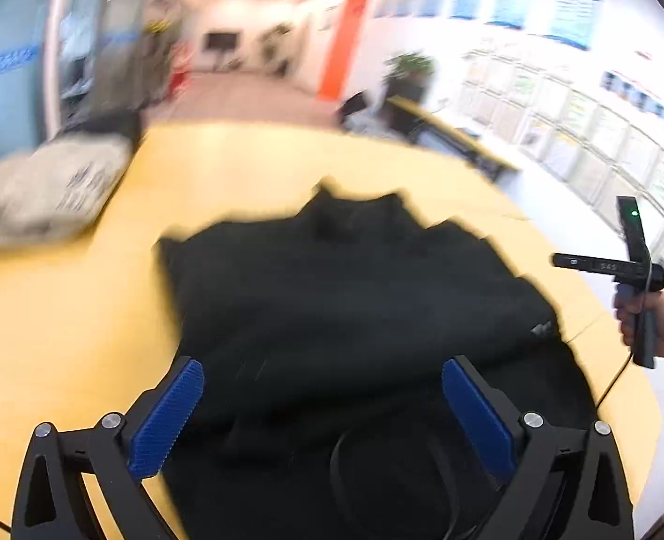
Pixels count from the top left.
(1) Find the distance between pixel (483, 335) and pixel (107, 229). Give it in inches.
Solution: 17.8 inches
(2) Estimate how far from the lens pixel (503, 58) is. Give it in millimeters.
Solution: 1527 millimeters
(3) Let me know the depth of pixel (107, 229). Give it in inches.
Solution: 11.5 inches
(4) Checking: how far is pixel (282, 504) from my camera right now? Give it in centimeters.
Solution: 13.9 centimeters
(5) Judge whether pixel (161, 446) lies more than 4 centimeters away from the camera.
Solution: Yep
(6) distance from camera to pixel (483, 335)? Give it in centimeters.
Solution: 24.7 centimeters
